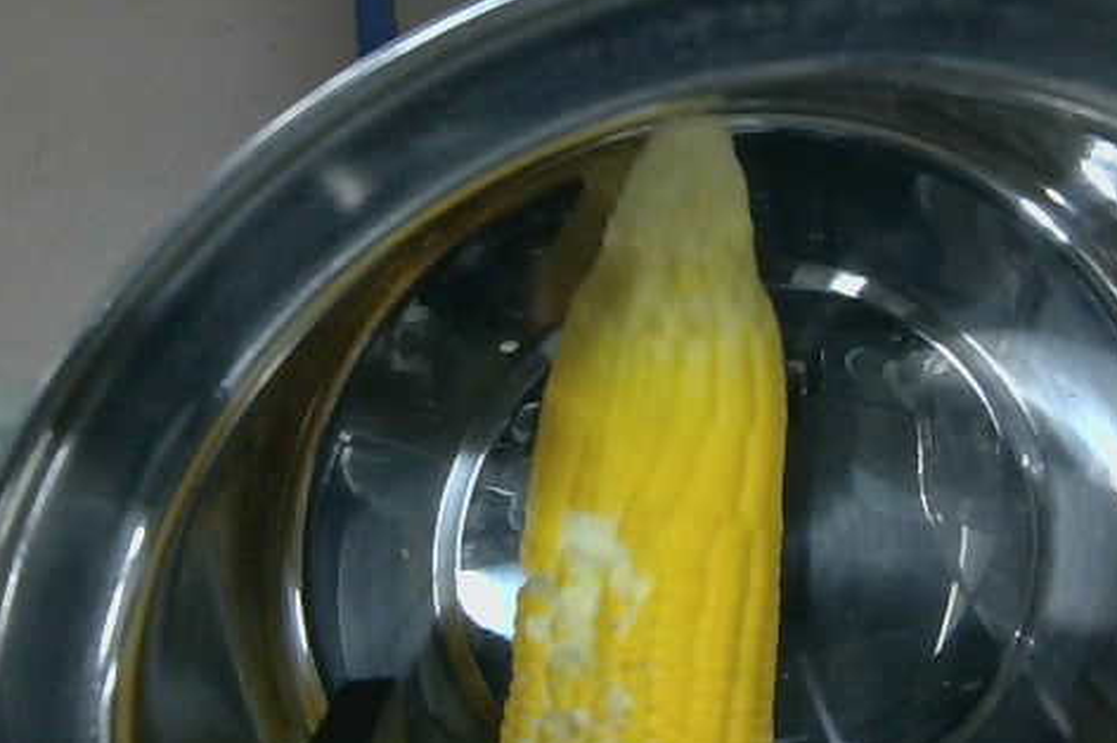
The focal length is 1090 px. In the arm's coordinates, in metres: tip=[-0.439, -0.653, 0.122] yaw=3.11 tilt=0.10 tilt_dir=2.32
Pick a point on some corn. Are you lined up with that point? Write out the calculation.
Corn: pixel (640, 711)
Spot straight below the gripper: (702, 609)
Offset right in the picture ≈ -0.010 m
Offset up in the picture ≈ -0.018 m
Picture right, in the arm's axes = (cos(yaw), sin(yaw)) = (cos(3.11), sin(3.11)) = (-1.000, 0.032)
Picture up, in the arm's axes = (-sin(yaw), cos(yaw)) = (-0.032, -1.000)
Move = offset right × picture right + offset up × picture up = -0.010 × (-1.000, 0.032) + (-0.018) × (-0.032, -1.000) = (0.011, 0.018) m
New position = tip + move = (-0.439, -0.653) + (0.011, 0.018) = (-0.428, -0.635) m
Distance to move = √(0.011² + 0.018²) = 0.021 m
Lined up (within 0.02 m)? 0.021 ≥ 0.02, so no
